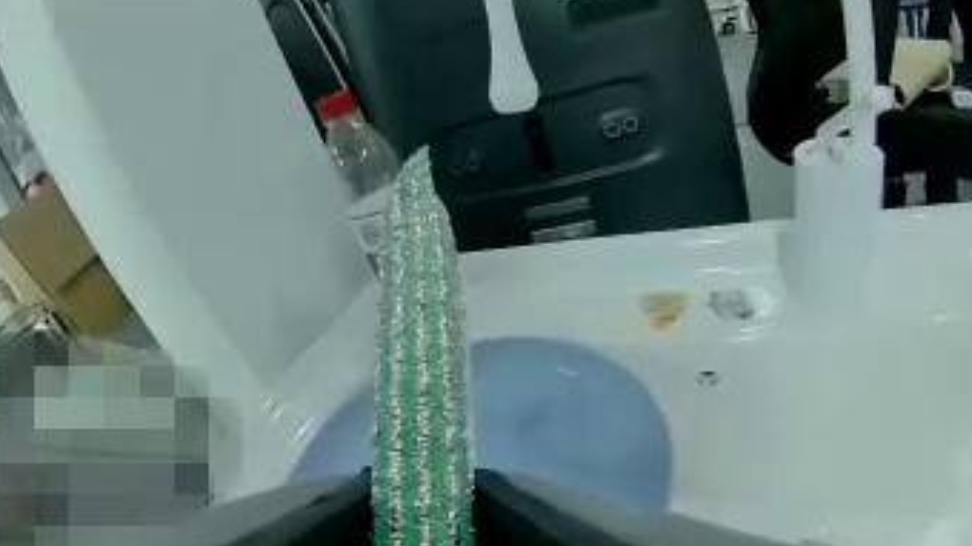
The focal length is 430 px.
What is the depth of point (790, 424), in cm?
19.6
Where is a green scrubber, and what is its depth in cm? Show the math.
Pixel: (415, 381)
Edge pixels: (374, 445), (468, 443)
Size in pixels = √((468 - 374)² + (445 - 443)²) = 94 px
True size ≈ 2.1 cm
Distance = focal length × true size / size in pixels = 430 × 2.1 / 94 = 9.6 cm
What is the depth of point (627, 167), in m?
0.569
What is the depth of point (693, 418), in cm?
23.4
